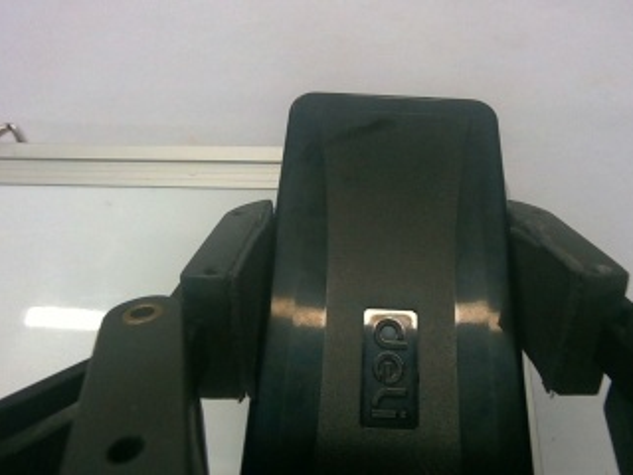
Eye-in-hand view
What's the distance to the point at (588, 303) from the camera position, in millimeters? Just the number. 64
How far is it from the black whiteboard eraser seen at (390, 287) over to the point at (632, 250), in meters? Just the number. 0.116
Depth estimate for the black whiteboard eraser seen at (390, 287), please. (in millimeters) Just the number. 77
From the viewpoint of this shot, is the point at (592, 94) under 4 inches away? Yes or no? no
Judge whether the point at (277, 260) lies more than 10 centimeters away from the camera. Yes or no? no
